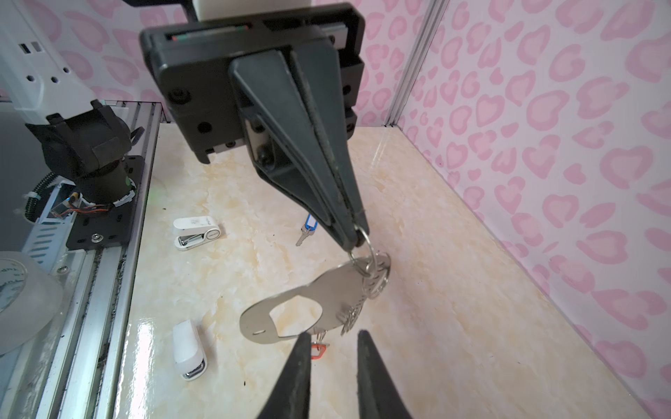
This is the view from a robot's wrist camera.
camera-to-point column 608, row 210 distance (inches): 16
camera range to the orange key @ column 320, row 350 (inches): 13
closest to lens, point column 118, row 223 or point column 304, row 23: point column 304, row 23
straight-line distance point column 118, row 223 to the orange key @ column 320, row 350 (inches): 14
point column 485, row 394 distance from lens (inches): 13
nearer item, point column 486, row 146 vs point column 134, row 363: point column 134, row 363
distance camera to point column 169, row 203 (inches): 17
